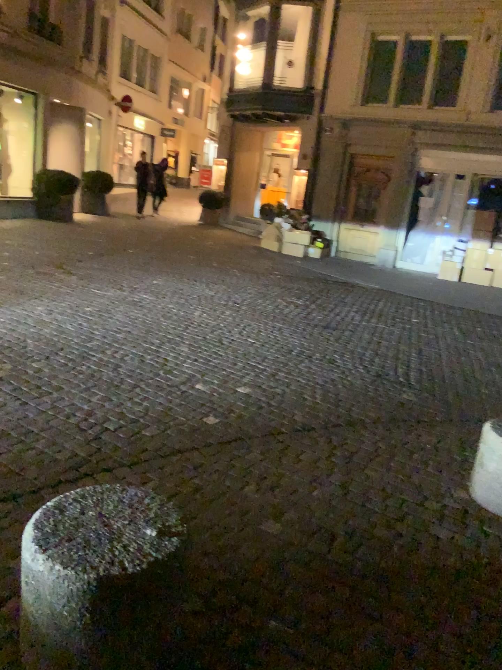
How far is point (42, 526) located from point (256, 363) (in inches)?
123

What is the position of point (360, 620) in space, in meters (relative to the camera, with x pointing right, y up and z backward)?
(0.39, -1.02, -1.93)

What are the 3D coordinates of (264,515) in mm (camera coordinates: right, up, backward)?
(63, -848, -2502)

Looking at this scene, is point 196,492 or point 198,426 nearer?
point 196,492

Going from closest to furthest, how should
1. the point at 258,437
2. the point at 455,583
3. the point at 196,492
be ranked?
the point at 455,583
the point at 196,492
the point at 258,437

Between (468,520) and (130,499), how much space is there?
1.73 meters

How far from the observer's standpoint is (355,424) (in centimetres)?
371

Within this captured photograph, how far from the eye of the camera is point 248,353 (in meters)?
4.89

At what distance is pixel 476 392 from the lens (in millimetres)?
4719

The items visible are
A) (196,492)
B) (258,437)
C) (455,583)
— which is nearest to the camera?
(455,583)

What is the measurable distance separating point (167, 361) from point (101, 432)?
4.40 feet

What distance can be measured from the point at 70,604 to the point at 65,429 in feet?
5.60

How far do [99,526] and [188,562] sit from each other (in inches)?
11.7

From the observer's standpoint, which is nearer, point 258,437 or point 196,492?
point 196,492

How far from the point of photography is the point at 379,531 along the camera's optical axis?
2496mm

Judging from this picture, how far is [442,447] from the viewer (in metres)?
3.50

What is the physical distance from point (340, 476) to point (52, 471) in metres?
1.46

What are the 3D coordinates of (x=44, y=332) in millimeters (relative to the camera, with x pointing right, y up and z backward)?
(-1695, -39, -4570)

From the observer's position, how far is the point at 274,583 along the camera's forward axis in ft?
6.80

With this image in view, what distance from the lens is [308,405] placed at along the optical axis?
3.93 meters

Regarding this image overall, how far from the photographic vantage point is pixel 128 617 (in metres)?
1.51

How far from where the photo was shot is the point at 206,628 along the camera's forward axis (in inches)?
70.6
